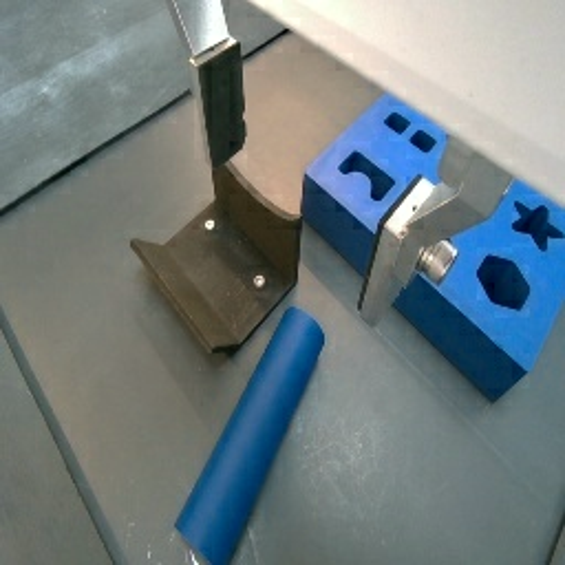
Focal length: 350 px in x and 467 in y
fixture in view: YES
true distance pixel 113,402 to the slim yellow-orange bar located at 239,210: no slim yellow-orange bar in view
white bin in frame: NO
